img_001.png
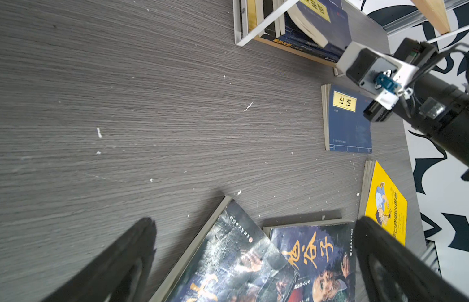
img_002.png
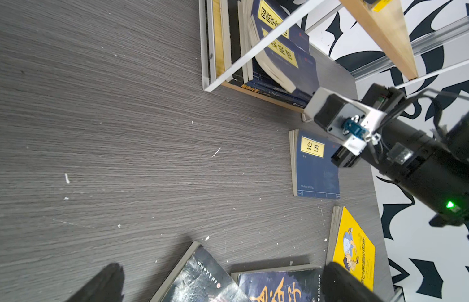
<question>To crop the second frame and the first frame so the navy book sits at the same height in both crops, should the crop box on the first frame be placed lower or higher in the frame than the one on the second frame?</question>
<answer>higher</answer>
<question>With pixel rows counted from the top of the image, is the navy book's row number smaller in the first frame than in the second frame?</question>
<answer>yes</answer>
